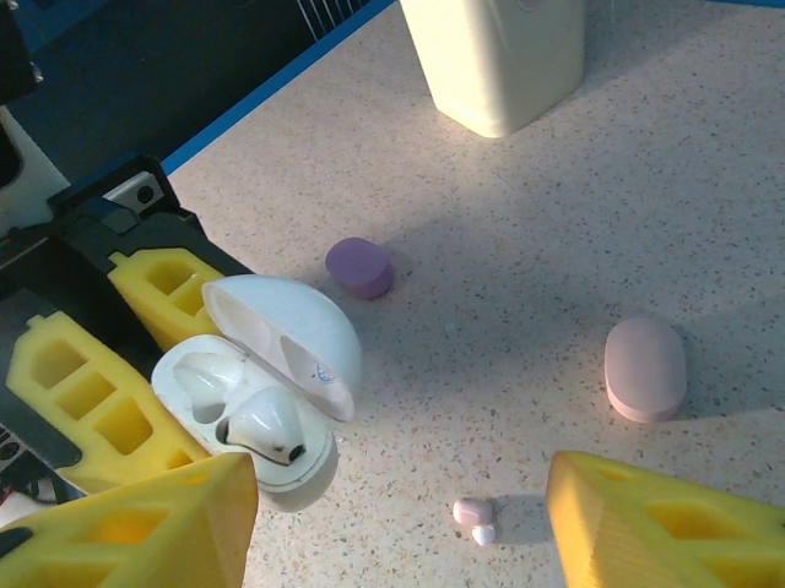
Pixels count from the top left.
<question>If this photo were turned upside down, which would then appear lower in it: the lilac stub @ (358, 263) or the white stemmed earbud @ (265, 425)?</question>
<answer>the lilac stub</answer>
<question>Reading the image line by line, starting at the top like a page of text, which of the white stemmed earbud @ (265, 425) or the lilac stub @ (358, 263) comes later?</question>
<answer>the white stemmed earbud</answer>
<question>Would you advise leaving a smaller empty area for the lilac stub @ (358, 263) than for the white stemmed earbud @ (265, 425) on a desk?</question>
<answer>no</answer>
